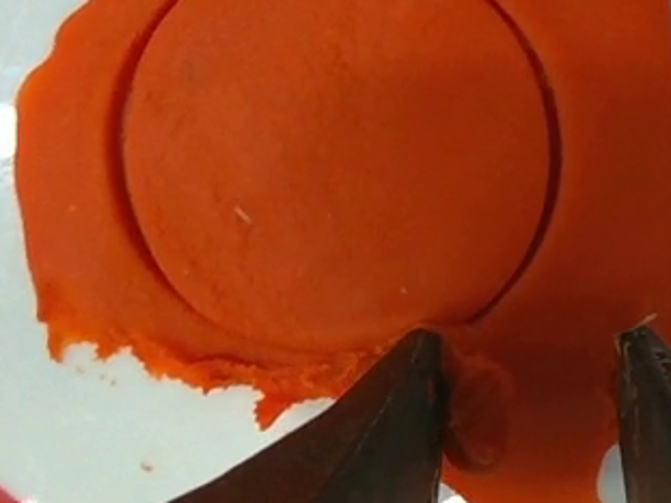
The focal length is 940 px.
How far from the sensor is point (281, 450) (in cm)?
9.9

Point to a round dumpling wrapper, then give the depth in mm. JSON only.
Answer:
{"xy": [337, 137], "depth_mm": 143}

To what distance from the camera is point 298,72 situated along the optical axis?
14.2 cm

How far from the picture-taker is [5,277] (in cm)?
16.0

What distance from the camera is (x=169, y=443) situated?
162 millimetres

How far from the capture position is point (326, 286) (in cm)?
14.8

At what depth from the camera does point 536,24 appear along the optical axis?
5.27 inches

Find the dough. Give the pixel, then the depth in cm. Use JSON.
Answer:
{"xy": [626, 137], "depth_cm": 13.6}

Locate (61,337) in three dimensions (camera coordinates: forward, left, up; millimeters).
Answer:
(160, 42, -14)

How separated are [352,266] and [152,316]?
0.108 feet

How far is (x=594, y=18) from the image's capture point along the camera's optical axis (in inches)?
5.23

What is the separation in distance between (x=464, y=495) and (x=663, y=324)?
43 millimetres

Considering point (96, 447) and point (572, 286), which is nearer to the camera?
point (572, 286)

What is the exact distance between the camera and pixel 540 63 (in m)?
0.135

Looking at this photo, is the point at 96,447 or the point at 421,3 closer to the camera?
the point at 421,3

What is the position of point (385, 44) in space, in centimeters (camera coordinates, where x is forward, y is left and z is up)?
(13.9, -0.8, 3.1)

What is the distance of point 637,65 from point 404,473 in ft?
0.239

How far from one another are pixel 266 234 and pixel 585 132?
0.051 m
